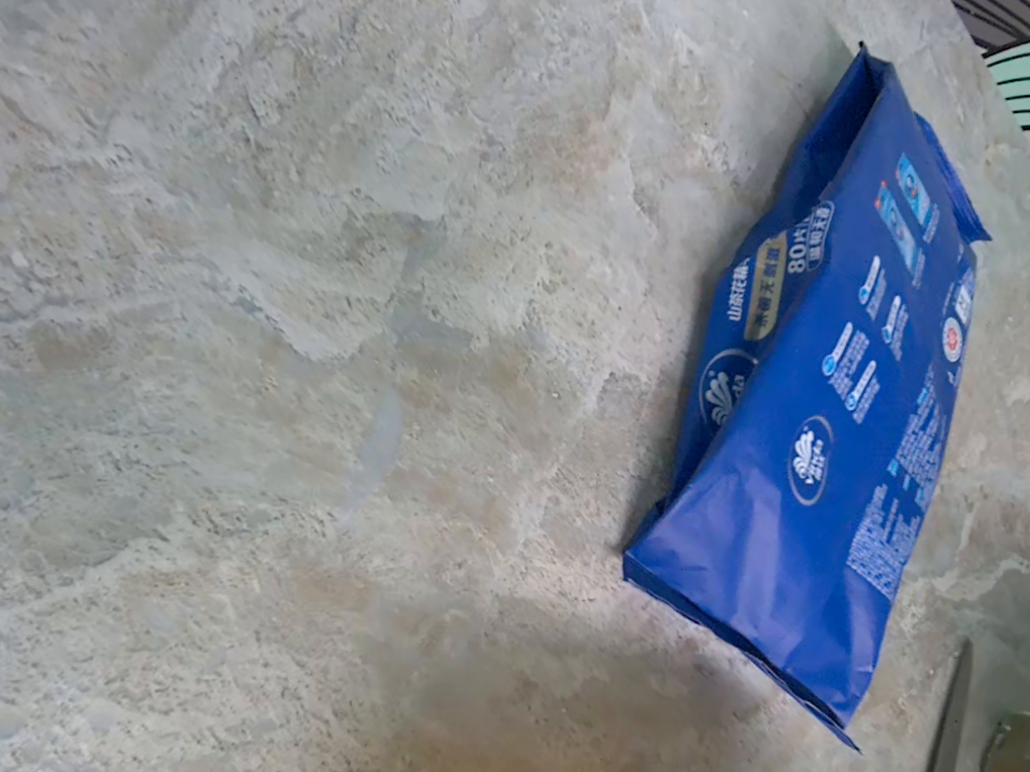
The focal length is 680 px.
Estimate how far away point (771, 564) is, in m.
0.223
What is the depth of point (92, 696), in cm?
14.6
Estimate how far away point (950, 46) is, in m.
0.343
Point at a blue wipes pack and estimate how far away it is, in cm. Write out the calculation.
Pixel: (770, 548)
Edges: (738, 648), (911, 110)
Size in pixels = sqrt((911 - 738)^2 + (648 - 110)^2) = 565 px
Real size ≈ 20.0 cm
Depth = focal length * real size / size in pixels = 680 * 20.0 / 565 = 24.1 cm
